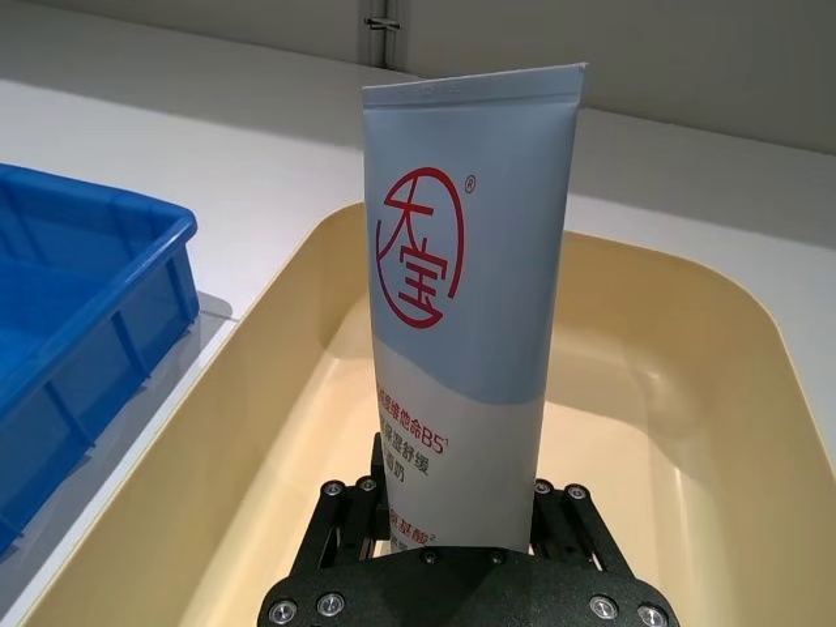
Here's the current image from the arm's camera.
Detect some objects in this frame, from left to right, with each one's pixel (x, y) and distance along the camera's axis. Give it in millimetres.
1. blue plastic basket: [97, 286], 338 mm
2. beige plastic bin: [674, 396], 309 mm

